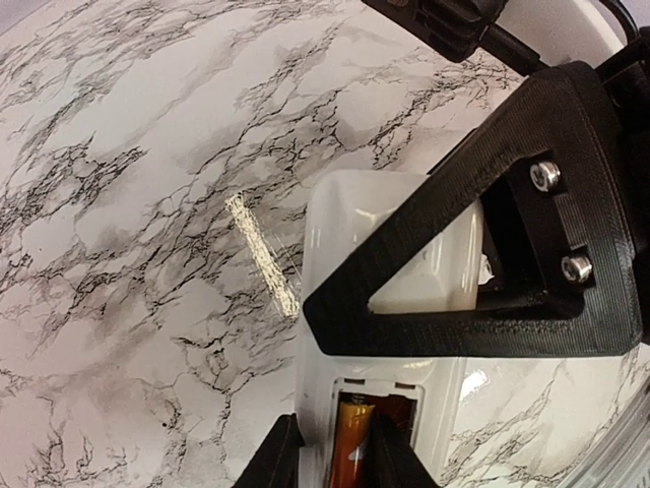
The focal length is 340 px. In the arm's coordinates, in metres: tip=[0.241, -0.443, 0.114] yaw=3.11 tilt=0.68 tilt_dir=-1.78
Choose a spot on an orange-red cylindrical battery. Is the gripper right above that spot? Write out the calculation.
Orange-red cylindrical battery: pixel (352, 429)
Going straight down, the gripper lands at: (334, 429)
Error right in the image: about 0.004 m
Error up in the image: about 0.002 m
Image right, in the arm's axes = (cos(yaw), sin(yaw)) = (cos(3.11), sin(3.11)) = (-1.000, 0.032)
Image up, in the arm's axes = (-sin(yaw), cos(yaw)) = (-0.032, -1.000)
Move = error right * image right + error up * image up = 0.004 * (-1.000, 0.032) + 0.002 * (-0.032, -1.000) = (-0.004, -0.002) m
Target = tip + move = (0.241, -0.443) + (-0.004, -0.002) = (0.237, -0.445) m
Length of the move = sqrt((-0.004)^2 + (-0.002)^2) = 0.004 m
Lined up (within 0.02 m)? 0.004 < 0.02, so yes
